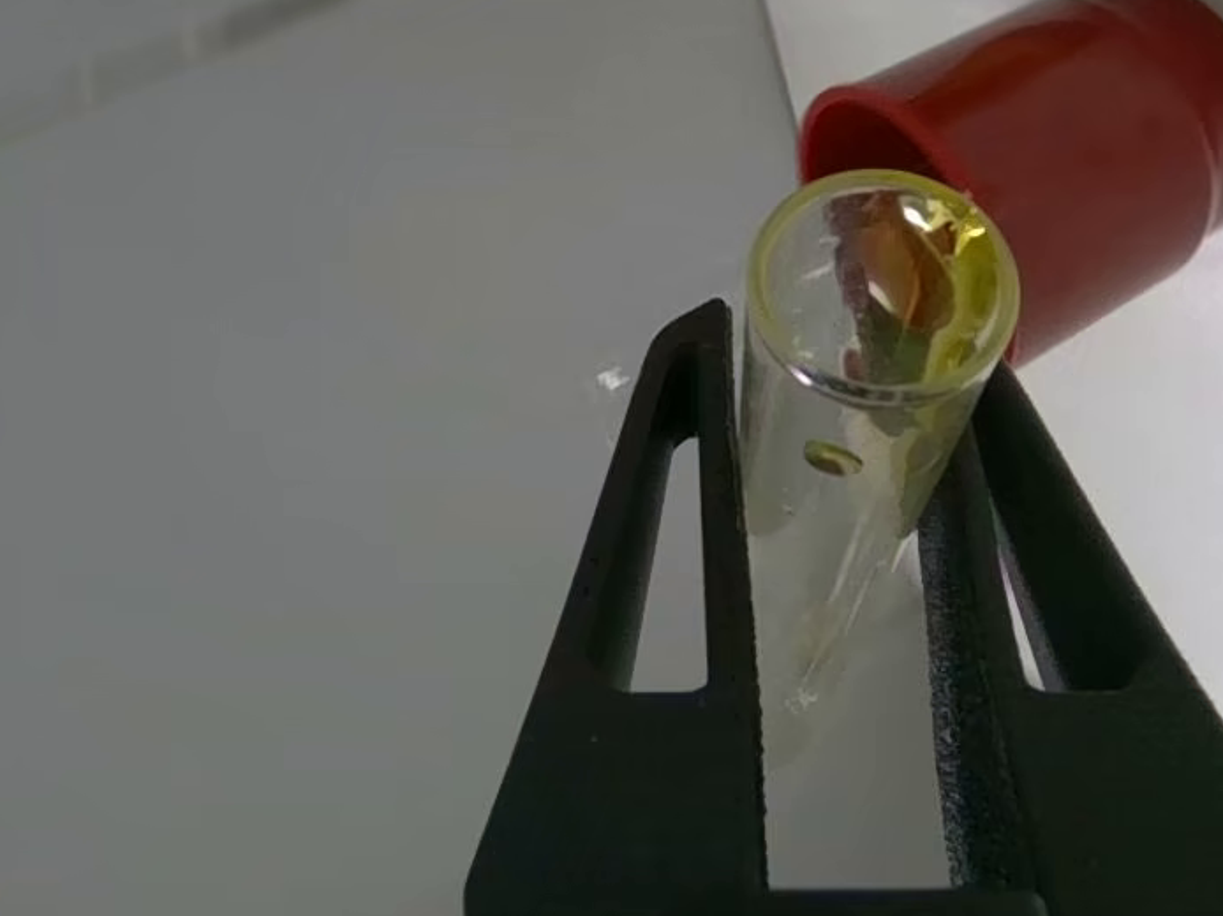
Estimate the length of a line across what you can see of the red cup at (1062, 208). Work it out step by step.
Physical span ≈ 7.4 cm
Endpoints: (986, 25), (1106, 311)
Span in the image = √((1106 - 986)² + (311 - 25)²) = 310 px
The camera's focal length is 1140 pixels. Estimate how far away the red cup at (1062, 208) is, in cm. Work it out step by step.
Distance = focal length × physical span / span in the image = 1140 × 7.4 / 310 = 27.2 cm
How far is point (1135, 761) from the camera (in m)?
0.074
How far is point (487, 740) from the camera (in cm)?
55.1
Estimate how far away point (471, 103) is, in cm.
42.8
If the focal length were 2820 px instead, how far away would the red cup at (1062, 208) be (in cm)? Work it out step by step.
Distance = focal length × physical span / span in the image = 2820 × 7.4 / 310 = 67.3 cm
